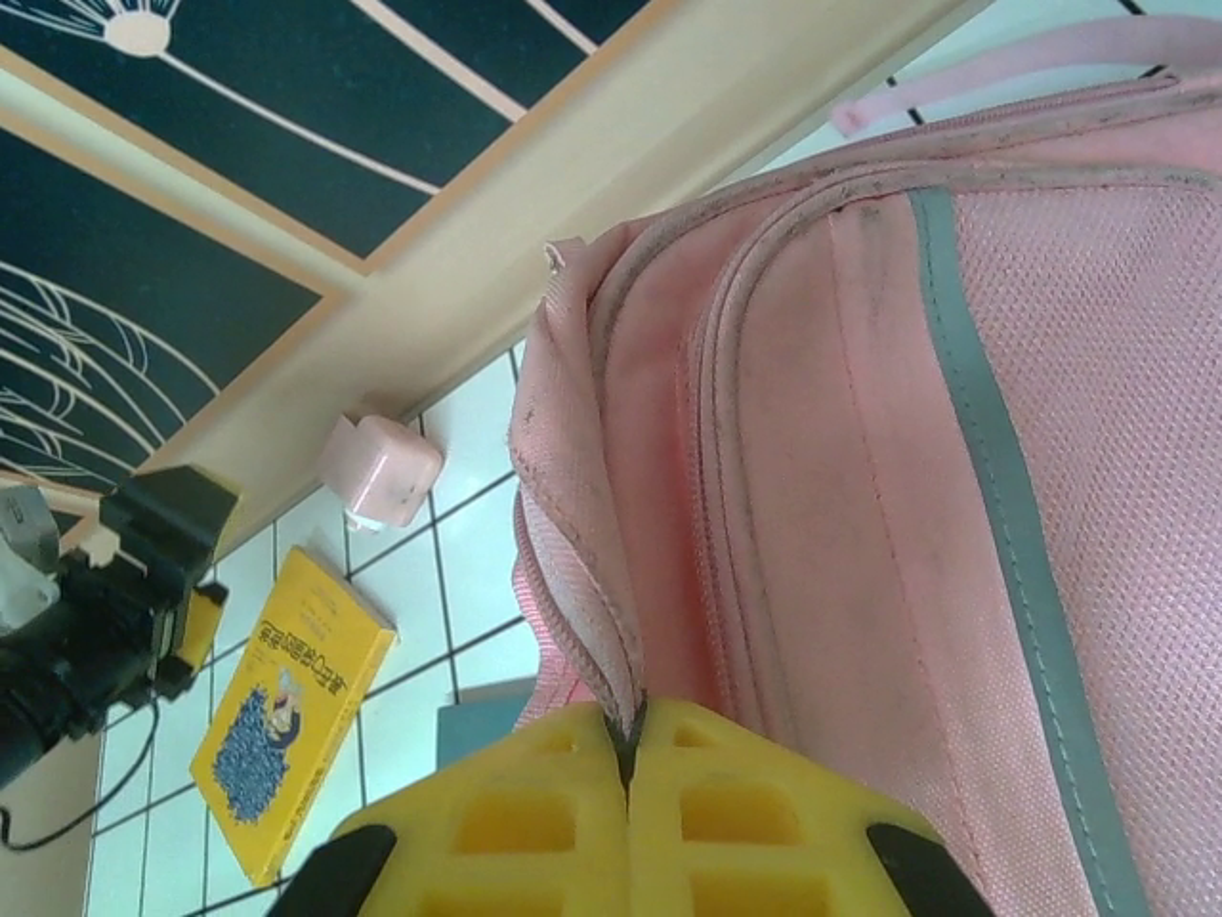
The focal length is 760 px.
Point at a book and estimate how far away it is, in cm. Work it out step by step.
Pixel: (316, 650)
Opposite edges: (224, 835), (347, 585)
Size in the image = sqrt((347 - 224)^2 + (835 - 585)^2) = 279 px
Real size ≈ 21.4 cm
Depth = focal length * real size / size in the image = 760 * 21.4 / 279 = 58.3 cm
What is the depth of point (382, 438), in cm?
53.2
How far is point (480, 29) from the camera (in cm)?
39.1
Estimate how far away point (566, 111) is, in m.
0.440
